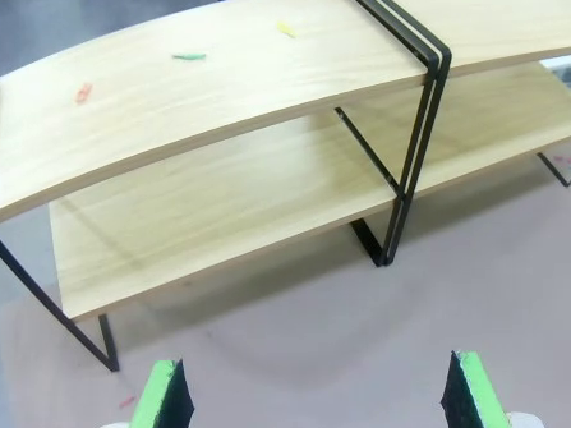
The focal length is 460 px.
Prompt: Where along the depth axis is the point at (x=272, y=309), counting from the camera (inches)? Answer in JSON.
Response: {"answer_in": 25}

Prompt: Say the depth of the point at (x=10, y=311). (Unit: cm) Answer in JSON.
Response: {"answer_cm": 63}

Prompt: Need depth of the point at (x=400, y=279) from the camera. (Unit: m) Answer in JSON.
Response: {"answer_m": 0.65}

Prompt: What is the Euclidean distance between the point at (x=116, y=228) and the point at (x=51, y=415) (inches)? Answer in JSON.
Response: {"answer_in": 11}

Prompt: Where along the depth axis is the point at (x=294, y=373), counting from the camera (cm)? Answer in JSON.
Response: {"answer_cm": 57}

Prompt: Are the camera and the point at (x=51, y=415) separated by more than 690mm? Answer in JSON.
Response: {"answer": false}

